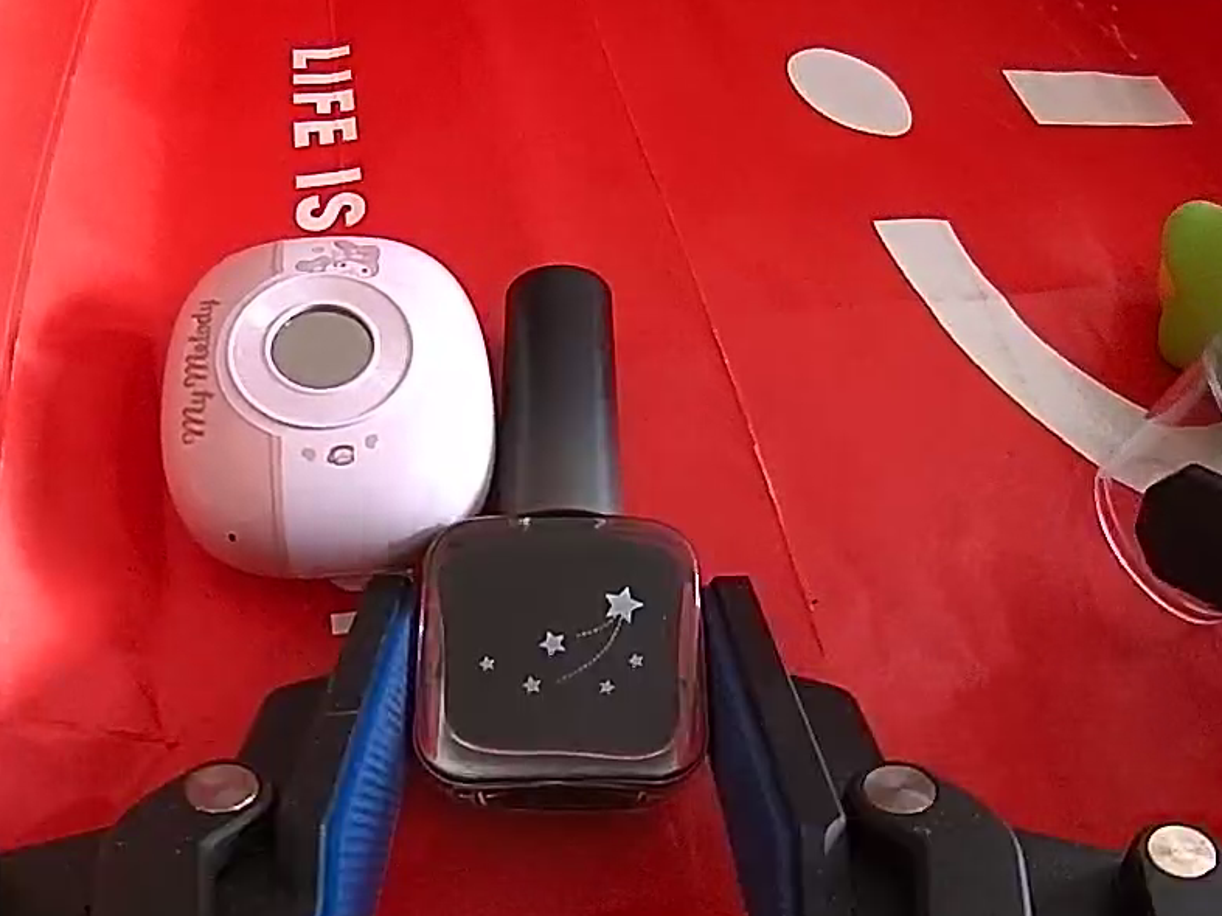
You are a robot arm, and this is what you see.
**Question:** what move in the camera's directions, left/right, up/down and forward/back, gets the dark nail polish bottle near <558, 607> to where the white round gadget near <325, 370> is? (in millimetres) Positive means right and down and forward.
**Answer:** (-30, -28, 11)

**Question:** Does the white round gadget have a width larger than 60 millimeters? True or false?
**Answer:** false

